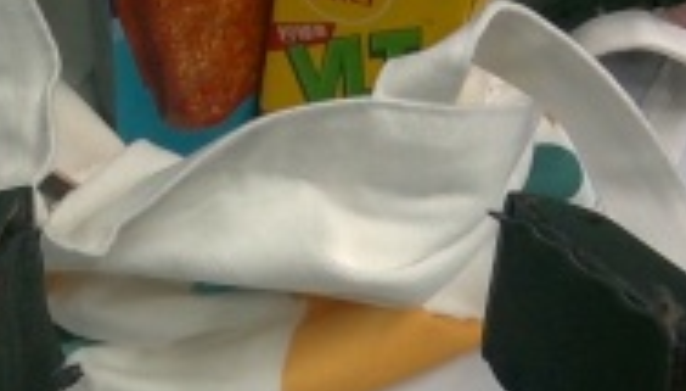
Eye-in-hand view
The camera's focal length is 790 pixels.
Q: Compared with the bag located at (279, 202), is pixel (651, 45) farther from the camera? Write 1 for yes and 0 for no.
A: 1
